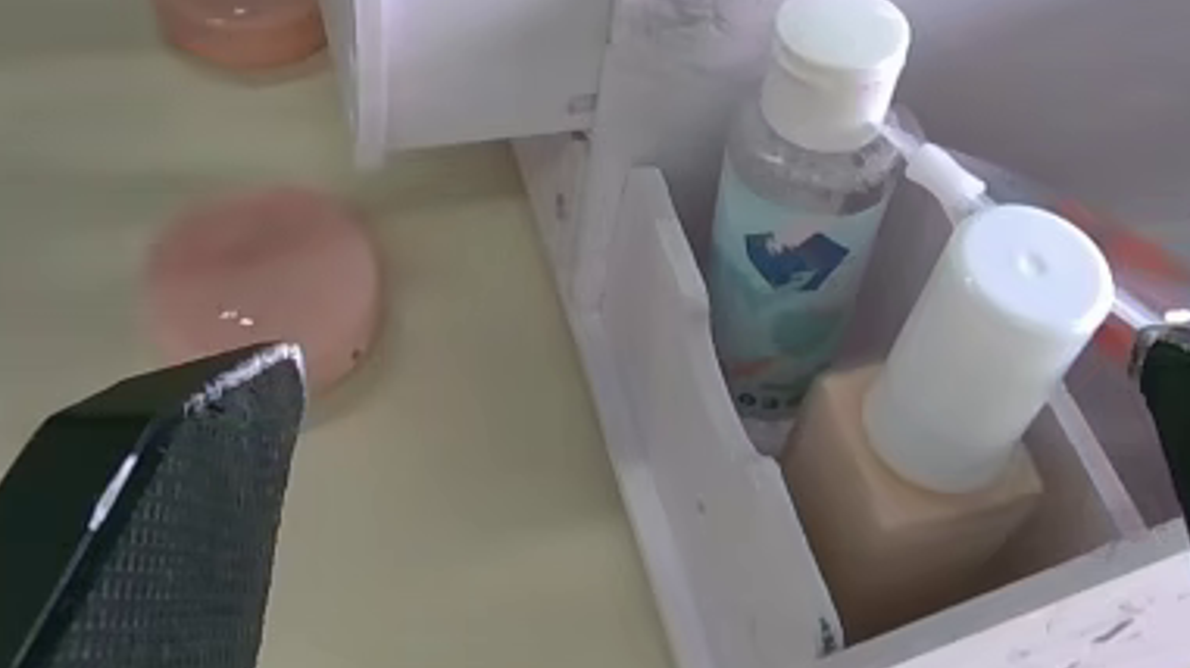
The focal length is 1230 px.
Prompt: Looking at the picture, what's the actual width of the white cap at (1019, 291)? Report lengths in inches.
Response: 0.9 inches

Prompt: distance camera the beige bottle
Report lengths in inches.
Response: 7.8 inches

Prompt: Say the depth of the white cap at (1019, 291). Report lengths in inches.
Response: 6.8 inches

